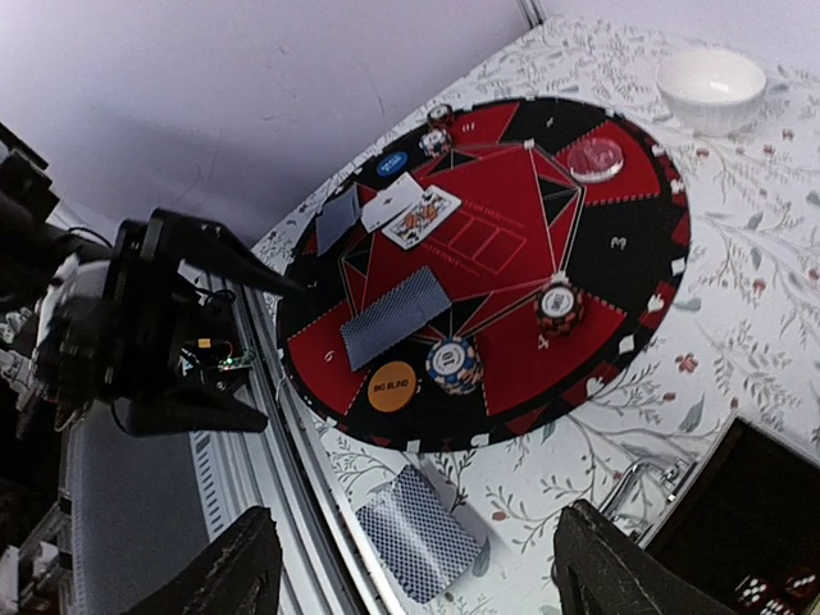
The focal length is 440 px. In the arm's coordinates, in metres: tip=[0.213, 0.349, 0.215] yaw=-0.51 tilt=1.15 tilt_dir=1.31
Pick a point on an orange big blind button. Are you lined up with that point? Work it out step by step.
Orange big blind button: at (391, 390)
Spot straight below the gripper: (573, 552)
Error right in the image: about -0.135 m
Error up in the image: about 0.155 m
Image right, in the arm's axes = (cos(yaw), sin(yaw)) = (cos(-0.51), sin(-0.51)) = (0.873, -0.488)
Image up, in the arm's axes = (-sin(yaw), cos(yaw)) = (0.488, 0.873)
Move = error right * image right + error up * image up = -0.135 * (0.873, -0.488) + 0.155 * (0.488, 0.873) = (-0.042, 0.201) m
Target = tip + move = (0.213, 0.349) + (-0.042, 0.201) = (0.171, 0.550) m
Length of the move = sqrt((-0.042)^2 + 0.201^2) = 0.205 m
Lined up (within 0.02 m)? 0.205 >= 0.02, so no
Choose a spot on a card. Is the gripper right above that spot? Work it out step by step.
Card: at (423, 218)
Spot straight below the gripper: (573, 552)
Error right in the image: about -0.098 m
Error up in the image: about 0.361 m
Image right, in the arm's axes = (cos(yaw), sin(yaw)) = (cos(-0.51), sin(-0.51)) = (0.873, -0.488)
Image up, in the arm's axes = (-sin(yaw), cos(yaw)) = (0.488, 0.873)
Move = error right * image right + error up * image up = -0.098 * (0.873, -0.488) + 0.361 * (0.488, 0.873) = (0.091, 0.363) m
Target = tip + move = (0.213, 0.349) + (0.091, 0.363) = (0.304, 0.712) m
Length of the move = sqrt(0.091^2 + 0.363^2) = 0.374 m
Lined up (within 0.02 m)? 0.374 >= 0.02, so no
